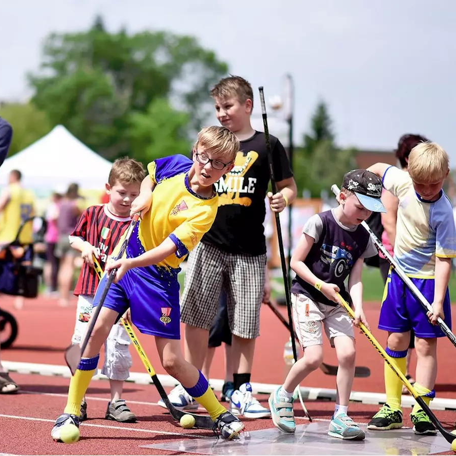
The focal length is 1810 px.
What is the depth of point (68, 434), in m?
10.04
